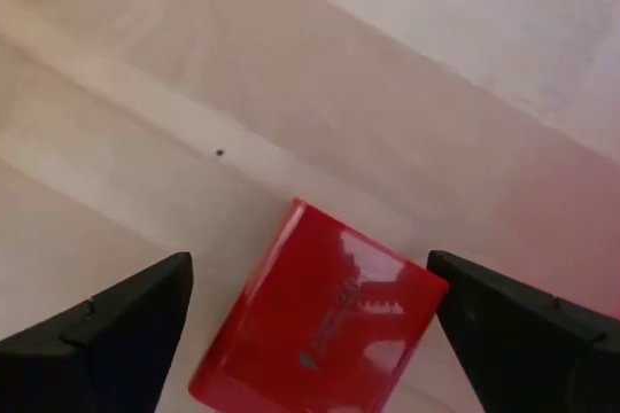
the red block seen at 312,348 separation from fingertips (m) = 0.027
